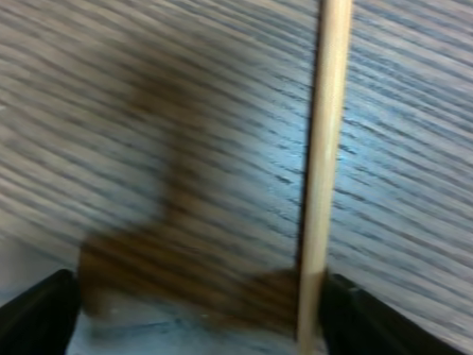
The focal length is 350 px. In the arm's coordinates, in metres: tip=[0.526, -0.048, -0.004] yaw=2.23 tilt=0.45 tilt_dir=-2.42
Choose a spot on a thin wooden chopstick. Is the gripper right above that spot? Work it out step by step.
Thin wooden chopstick: at (332, 6)
Going straight down, the gripper lands at: (197, 283)
Error right in the picture ~ 0.036 m
Error up in the picture ~ 0.078 m
Picture right, in the arm's axes = (cos(yaw), sin(yaw)) = (cos(2.23), sin(2.23)) = (-0.612, 0.790)
Picture up, in the arm's axes = (-sin(yaw), cos(yaw)) = (-0.790, -0.612)
Move = error right * picture right + error up * picture up = 0.036 * (-0.612, 0.790) + 0.078 * (-0.790, -0.612) = (-0.084, -0.019) m
Goal = tip + move = (0.526, -0.048) + (-0.084, -0.019) = (0.442, -0.067) m
Length of the move = sqrt((-0.084)**2 + (-0.019)**2) = 0.086 m
Lined up (within 0.02 m)? 0.086 >= 0.02, so no
